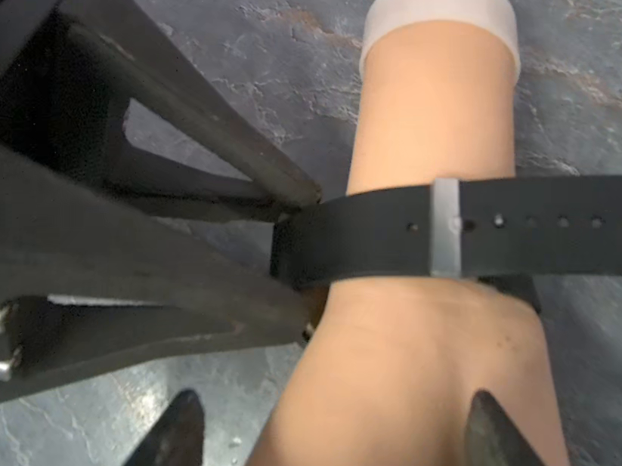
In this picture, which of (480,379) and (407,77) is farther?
(407,77)

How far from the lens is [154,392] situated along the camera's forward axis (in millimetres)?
173

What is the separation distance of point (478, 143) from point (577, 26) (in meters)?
0.089

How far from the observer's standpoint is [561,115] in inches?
6.24

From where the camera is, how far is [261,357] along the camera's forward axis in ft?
0.541

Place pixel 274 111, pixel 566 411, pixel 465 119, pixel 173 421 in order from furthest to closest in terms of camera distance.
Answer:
pixel 274 111
pixel 566 411
pixel 465 119
pixel 173 421

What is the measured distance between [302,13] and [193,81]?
4.17 inches

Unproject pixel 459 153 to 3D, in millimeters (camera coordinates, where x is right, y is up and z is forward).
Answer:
(34, 17, 113)

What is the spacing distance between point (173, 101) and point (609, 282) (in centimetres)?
12.4

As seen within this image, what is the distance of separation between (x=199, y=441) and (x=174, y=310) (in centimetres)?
2.8

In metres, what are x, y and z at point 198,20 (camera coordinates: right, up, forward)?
(-0.052, 0.091, 0.223)

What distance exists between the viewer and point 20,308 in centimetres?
10.0

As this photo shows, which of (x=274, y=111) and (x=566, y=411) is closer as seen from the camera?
(x=566, y=411)

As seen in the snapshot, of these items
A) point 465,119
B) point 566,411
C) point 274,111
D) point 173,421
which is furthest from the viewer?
point 274,111

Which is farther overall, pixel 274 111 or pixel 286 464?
pixel 274 111

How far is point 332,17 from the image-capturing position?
20.0 cm

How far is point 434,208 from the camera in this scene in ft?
0.348

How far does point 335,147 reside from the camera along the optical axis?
7.10 inches

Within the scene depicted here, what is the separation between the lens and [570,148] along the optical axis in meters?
0.155

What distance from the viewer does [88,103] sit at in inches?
4.57

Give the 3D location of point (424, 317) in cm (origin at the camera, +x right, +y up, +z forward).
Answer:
(2.3, -1.5, 10.5)

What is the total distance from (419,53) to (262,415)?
0.107m

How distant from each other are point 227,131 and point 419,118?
0.151 feet
